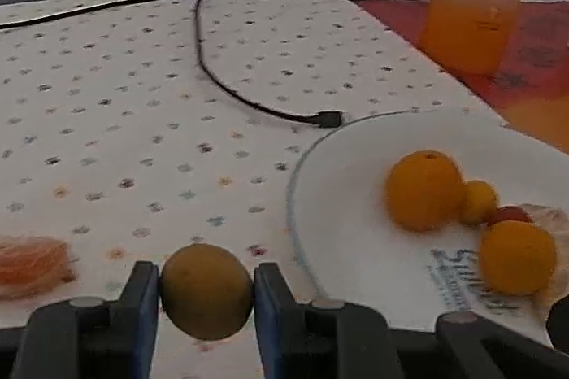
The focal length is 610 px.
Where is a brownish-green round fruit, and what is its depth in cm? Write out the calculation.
Position in the image: (206, 289)
Endpoints: (206, 244), (206, 341)
Size in pixels = 341 - 244 = 97 px
Physical size ≈ 2.3 cm
Depth = focal length * physical size / size in pixels = 610 * 2.3 / 97 = 14.5 cm
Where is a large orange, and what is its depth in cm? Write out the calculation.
Position in the image: (422, 186)
Endpoints: (424, 151), (424, 231)
Size in pixels = 231 - 151 = 80 px
Physical size ≈ 4.1 cm
Depth = focal length * physical size / size in pixels = 610 * 4.1 / 80 = 31.3 cm
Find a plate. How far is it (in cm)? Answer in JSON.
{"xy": [354, 252], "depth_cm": 27.4}
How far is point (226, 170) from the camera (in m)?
0.34
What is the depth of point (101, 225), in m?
0.29
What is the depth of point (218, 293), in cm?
13.6
